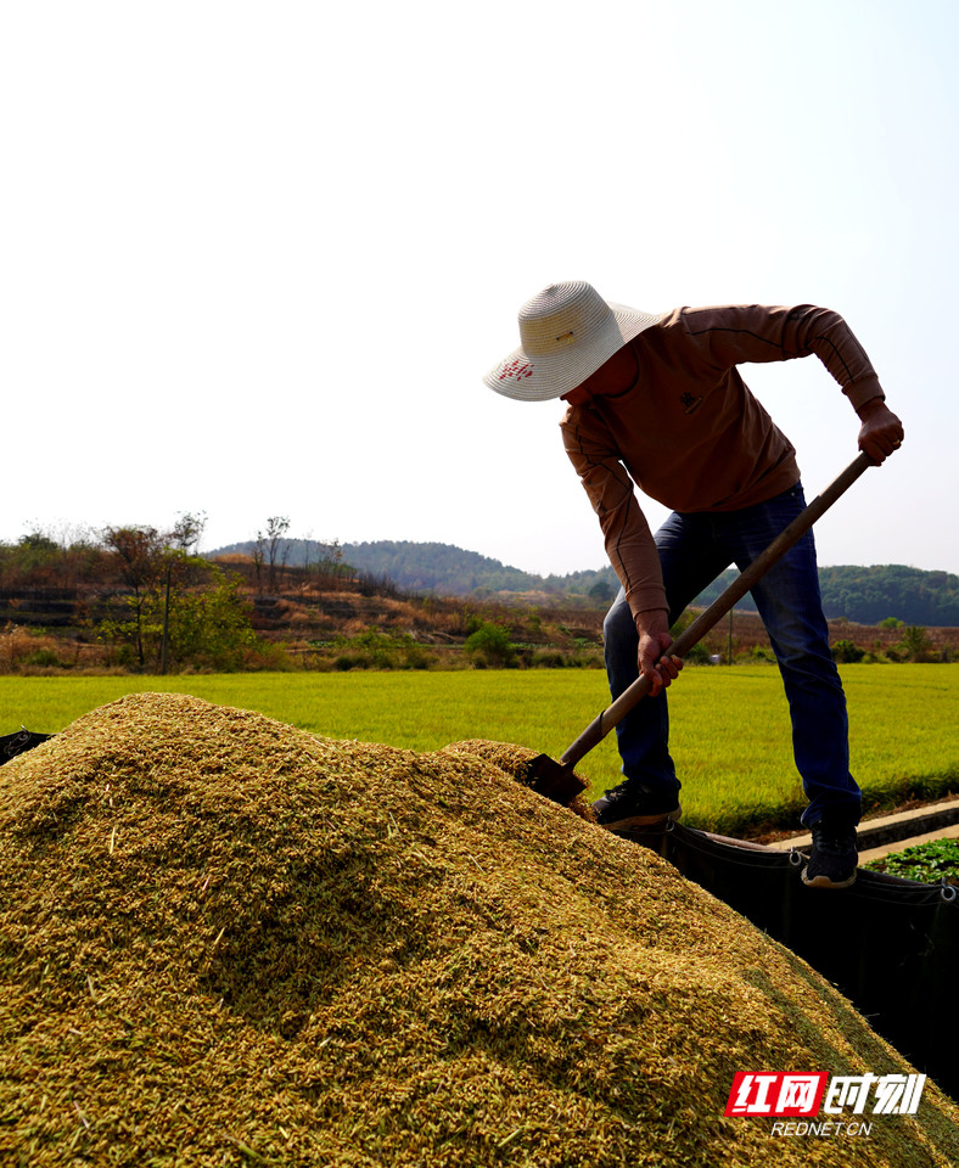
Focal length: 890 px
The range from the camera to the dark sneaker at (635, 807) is 274 cm.
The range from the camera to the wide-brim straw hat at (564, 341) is 237 cm.
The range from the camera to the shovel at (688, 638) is 259 cm.
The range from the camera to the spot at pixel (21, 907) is 160 cm.
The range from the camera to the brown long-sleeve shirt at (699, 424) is 249 cm.
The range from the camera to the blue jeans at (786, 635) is 245 cm.
